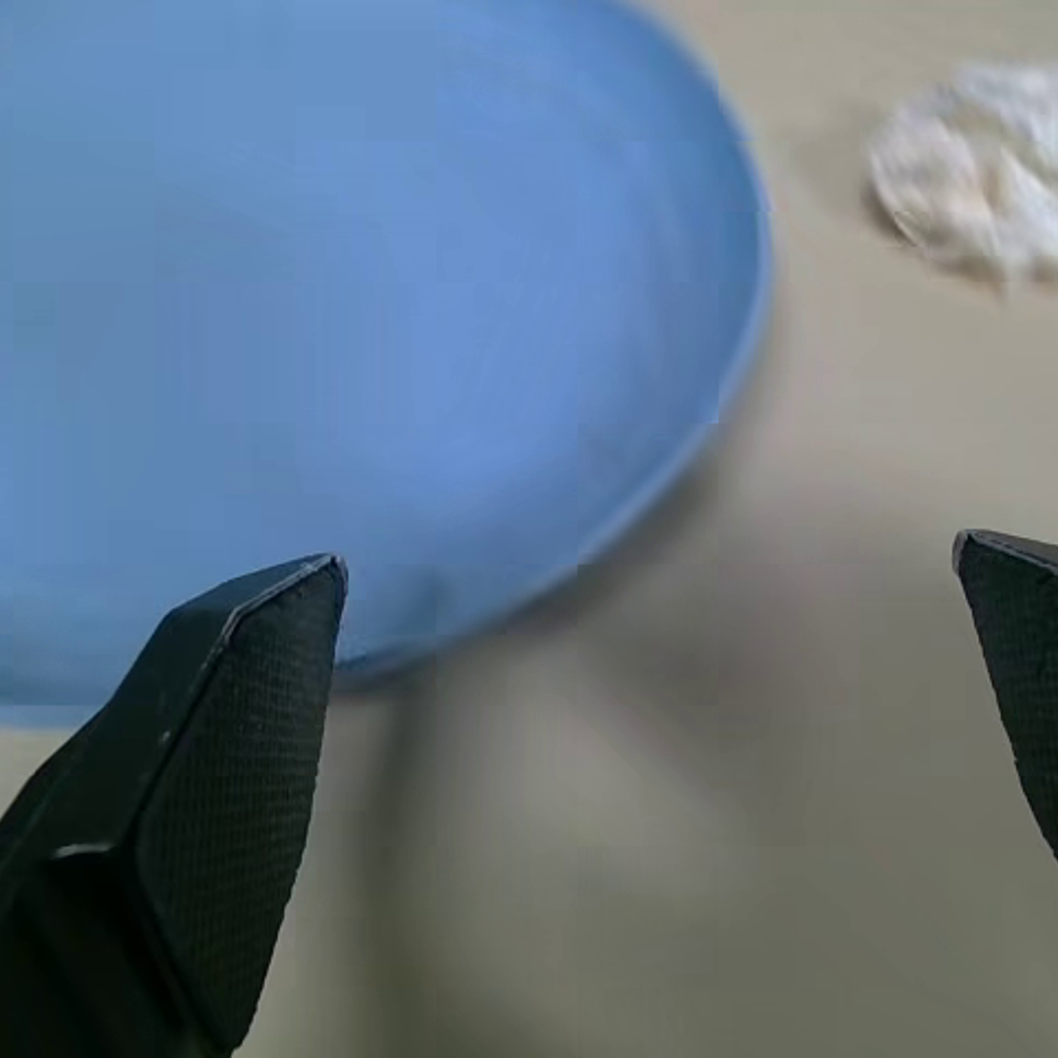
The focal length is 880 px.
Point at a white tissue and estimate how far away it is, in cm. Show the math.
Pixel: (990, 177)
Edge pixels: (964, 69), (1019, 276)
Size in pixels = √((1019 - 964)² + (276 - 69)²) = 214 px
Physical size ≈ 4.8 cm
Depth = focal length × physical size / size in pixels = 880 × 4.8 / 214 = 19.7 cm
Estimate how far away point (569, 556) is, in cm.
13.5
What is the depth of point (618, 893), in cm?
11.0
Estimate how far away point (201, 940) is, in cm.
6.4
